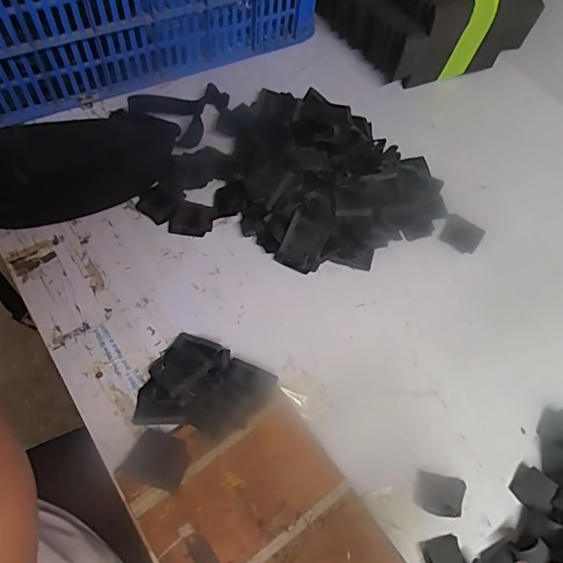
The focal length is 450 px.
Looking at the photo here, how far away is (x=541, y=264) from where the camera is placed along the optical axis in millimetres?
612

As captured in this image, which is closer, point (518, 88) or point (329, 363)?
point (329, 363)

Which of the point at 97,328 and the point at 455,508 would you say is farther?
the point at 97,328

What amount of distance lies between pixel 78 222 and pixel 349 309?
363 mm

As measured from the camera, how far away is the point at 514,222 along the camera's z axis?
0.638m

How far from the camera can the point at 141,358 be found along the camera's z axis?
1.628 feet

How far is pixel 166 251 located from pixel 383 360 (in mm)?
296

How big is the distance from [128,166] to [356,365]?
0.390 meters

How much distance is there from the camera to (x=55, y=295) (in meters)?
0.525

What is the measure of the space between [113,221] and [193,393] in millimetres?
262

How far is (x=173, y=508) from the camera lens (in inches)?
16.39

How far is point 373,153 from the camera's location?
571 mm

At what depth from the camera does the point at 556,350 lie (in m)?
0.548

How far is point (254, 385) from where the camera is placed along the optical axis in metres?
0.476

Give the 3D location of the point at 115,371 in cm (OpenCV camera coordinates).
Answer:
(-17.9, 9.8, 48.6)

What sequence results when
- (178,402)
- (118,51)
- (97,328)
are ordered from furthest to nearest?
(118,51)
(97,328)
(178,402)

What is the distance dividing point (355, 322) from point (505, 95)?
1.721 feet

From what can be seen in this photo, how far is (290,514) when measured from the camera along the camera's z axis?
421mm

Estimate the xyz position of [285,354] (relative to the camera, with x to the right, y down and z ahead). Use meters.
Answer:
(0.005, 0.083, 0.510)

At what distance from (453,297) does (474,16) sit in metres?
0.427

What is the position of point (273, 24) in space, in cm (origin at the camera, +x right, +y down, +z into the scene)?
(-1.3, -43.2, 75.4)

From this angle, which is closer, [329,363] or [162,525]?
[162,525]

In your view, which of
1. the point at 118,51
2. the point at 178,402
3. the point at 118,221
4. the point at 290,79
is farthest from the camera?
the point at 290,79
